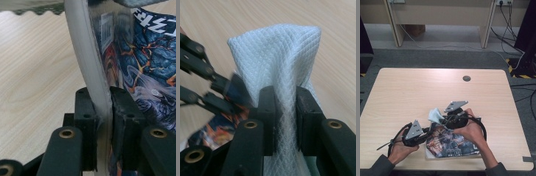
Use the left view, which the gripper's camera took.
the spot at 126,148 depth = 7.6 centimeters
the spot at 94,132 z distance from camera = 7.7 centimeters
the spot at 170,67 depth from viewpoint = 20.1 centimeters
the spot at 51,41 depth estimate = 28.1 centimeters
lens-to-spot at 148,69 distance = 20.1 centimeters
